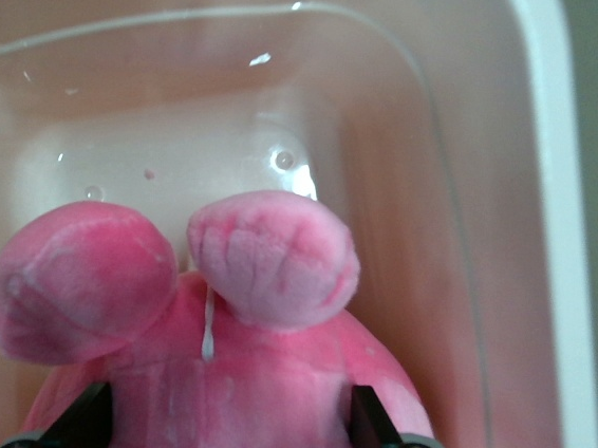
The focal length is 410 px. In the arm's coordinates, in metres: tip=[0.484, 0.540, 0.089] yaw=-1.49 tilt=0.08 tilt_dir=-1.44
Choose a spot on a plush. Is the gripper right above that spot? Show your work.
Plush: pixel (232, 358)
Where the gripper would land: (235, 395)
Error right in the image ≈ -0.001 m
Error up in the image ≈ 0.020 m
Image right, in the arm's axes = (cos(yaw), sin(yaw)) = (cos(-1.49), sin(-1.49)) = (0.081, -0.997)
Image up, in the arm's axes = (-sin(yaw), cos(yaw)) = (0.997, 0.081)
Move = error right * image right + error up * image up = -0.001 * (0.081, -0.997) + 0.020 * (0.997, 0.081) = (0.020, 0.003) m
New position = tip + move = (0.484, 0.540) + (0.020, 0.003) = (0.504, 0.543) m
Distance to move = sqrt(0.020^2 + 0.003^2) = 0.02022 m
Lined up (within 0.02 m)? 0.02022 >= 0.02, so no
